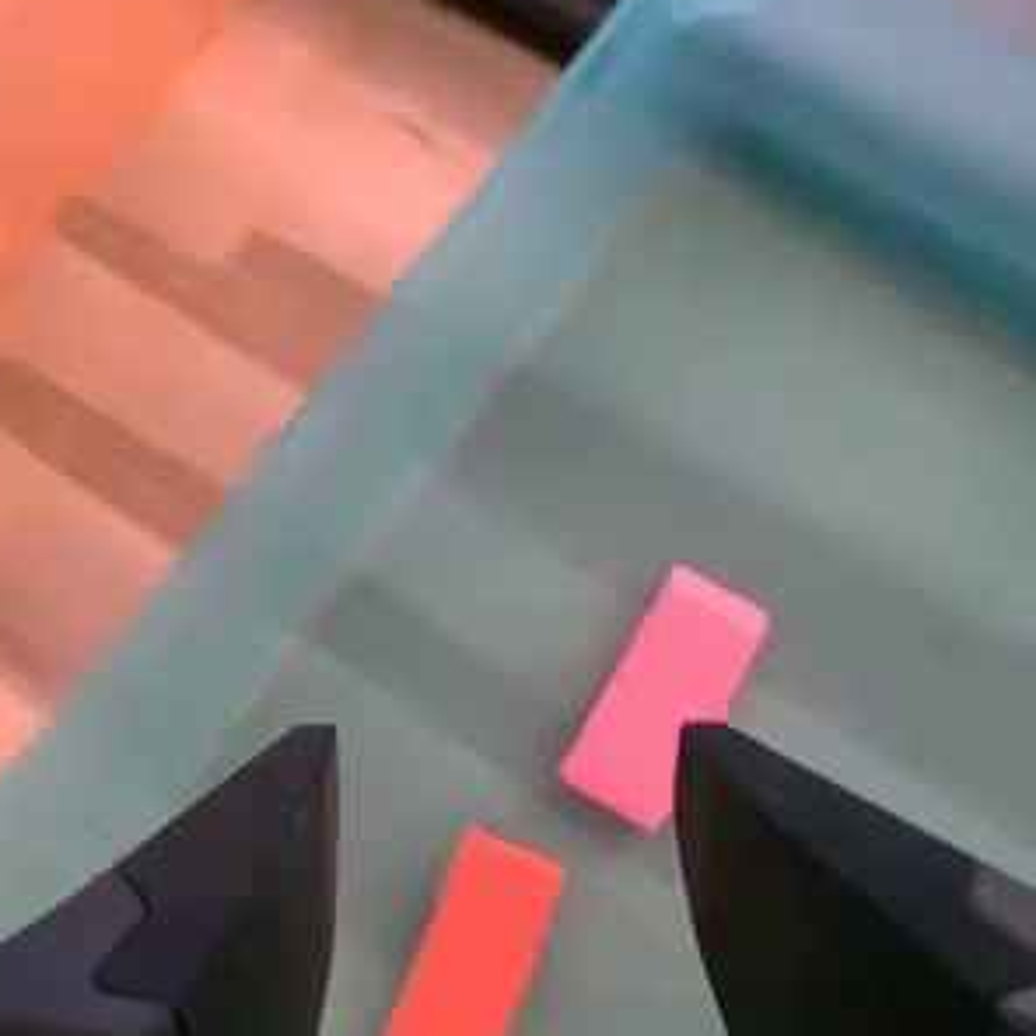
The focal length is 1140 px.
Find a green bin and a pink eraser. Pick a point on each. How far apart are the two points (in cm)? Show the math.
Green bin: pixel (1023, 204), depth ≈ 21.1 cm
Pink eraser: pixel (663, 694), depth ≈ 22.3 cm
Offset across the image ≈ 11.3 cm
Depth offset = 22.3 − 21.1 = 1.2 cm
Distance = √(offset across the image² + depth offset²) = √(11.3² + 1.2²) = 11.4 cm
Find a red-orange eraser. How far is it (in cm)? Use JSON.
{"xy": [467, 964], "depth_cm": 21.3}
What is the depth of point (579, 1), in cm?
24.7
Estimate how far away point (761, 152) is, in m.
0.244
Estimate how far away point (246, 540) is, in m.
0.183
